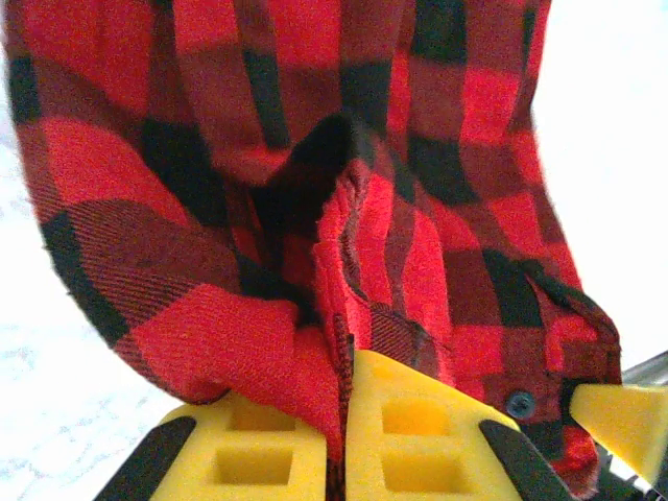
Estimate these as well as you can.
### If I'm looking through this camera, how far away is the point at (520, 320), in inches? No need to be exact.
about 7 inches

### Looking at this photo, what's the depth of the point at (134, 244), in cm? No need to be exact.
about 7 centimetres

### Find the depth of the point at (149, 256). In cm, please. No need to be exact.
about 7 centimetres

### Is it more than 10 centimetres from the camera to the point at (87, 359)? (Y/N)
Y

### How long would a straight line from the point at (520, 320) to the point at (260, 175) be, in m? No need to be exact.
about 0.13 metres

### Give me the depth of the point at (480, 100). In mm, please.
about 225 millimetres

